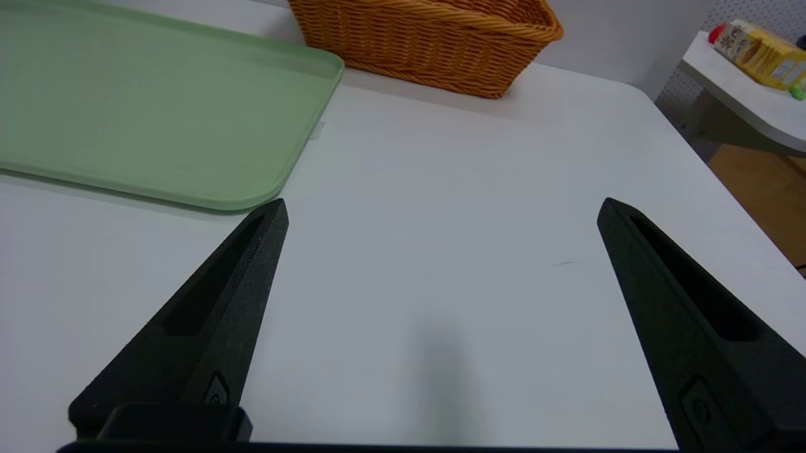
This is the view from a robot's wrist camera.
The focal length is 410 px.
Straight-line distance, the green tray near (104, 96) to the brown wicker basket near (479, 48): 0.331 m.
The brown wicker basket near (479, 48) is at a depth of 0.404 m.
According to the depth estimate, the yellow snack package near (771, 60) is 0.680 m from the camera.
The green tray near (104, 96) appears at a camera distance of 0.320 m.
